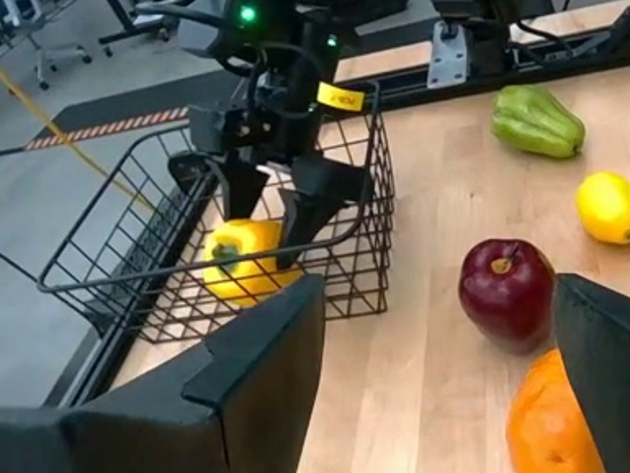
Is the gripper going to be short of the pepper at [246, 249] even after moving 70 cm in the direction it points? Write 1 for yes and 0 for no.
0

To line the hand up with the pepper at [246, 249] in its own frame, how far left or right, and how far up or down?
left by 13.5 cm; down by 12.6 cm

